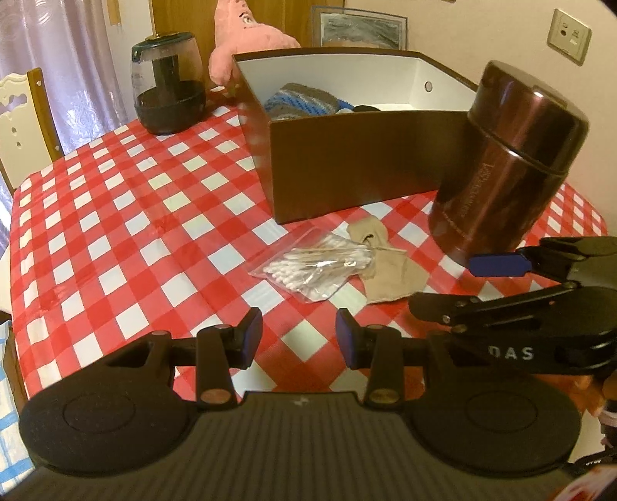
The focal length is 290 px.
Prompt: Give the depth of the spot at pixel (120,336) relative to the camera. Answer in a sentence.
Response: Along the camera's viewing axis, the spot at pixel (120,336) is 21.0 centimetres out.

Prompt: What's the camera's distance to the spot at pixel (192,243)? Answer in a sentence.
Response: The spot at pixel (192,243) is at a depth of 28.1 centimetres.

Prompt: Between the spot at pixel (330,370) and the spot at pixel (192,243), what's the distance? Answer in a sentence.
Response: The estimated distance from the spot at pixel (192,243) to the spot at pixel (330,370) is 18.2 centimetres.

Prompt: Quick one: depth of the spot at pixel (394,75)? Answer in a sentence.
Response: In camera coordinates, the spot at pixel (394,75) has a depth of 44.6 centimetres.

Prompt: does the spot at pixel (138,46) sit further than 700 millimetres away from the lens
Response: No.

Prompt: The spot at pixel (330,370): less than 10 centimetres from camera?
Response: No.

